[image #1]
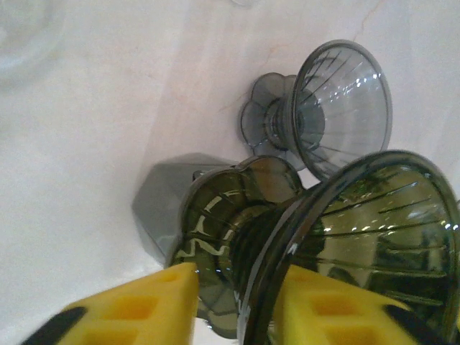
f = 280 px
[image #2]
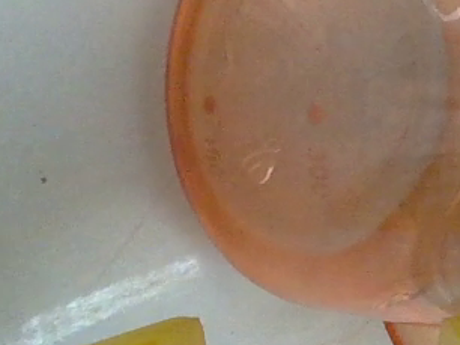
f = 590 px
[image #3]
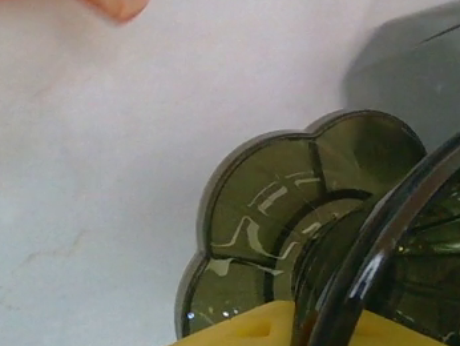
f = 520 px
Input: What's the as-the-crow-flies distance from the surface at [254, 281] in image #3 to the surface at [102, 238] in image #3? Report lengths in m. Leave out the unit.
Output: 0.094
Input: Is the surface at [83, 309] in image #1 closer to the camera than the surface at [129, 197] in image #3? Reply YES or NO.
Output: YES
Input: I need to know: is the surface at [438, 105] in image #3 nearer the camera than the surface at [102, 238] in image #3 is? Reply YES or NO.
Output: NO
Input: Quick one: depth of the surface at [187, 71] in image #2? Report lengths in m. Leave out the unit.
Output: 0.126
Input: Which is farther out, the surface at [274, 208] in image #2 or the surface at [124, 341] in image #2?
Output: surface at [274, 208] in image #2
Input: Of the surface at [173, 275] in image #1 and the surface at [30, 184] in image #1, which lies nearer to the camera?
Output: surface at [173, 275] in image #1
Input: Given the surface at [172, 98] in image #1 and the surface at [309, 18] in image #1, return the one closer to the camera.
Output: surface at [172, 98] in image #1
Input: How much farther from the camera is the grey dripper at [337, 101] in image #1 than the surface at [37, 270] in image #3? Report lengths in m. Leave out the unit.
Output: 0.041
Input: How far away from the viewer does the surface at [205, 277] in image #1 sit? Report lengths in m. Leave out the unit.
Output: 0.134
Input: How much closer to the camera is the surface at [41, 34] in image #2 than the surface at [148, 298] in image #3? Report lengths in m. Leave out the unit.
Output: 0.103
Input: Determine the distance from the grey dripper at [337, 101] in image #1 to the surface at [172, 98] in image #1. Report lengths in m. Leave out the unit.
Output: 0.141
